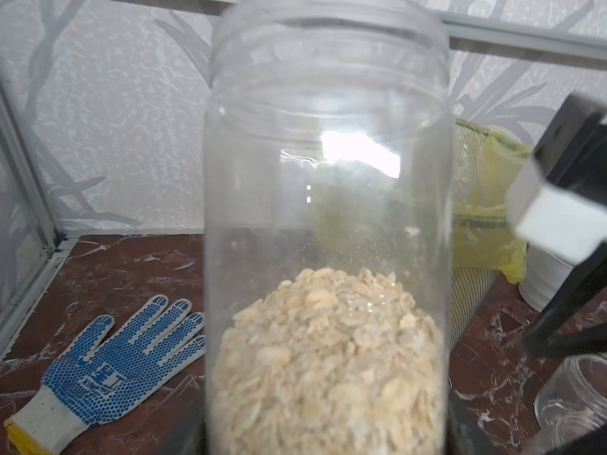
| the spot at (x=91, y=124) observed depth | 569 millimeters |
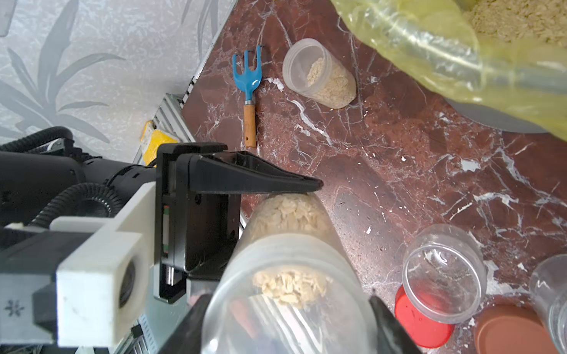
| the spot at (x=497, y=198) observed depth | 314 millimeters |
